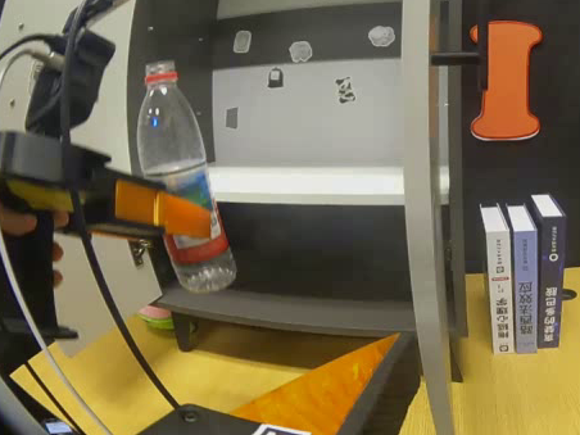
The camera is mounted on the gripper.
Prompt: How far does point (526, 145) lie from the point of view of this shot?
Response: 778 millimeters.

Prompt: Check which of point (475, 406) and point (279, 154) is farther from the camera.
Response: Point (279, 154).

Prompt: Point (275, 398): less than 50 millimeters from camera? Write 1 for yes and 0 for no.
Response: 0

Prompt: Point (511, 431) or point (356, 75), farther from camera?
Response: Point (356, 75).

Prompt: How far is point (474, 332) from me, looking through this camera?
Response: 689 millimeters.

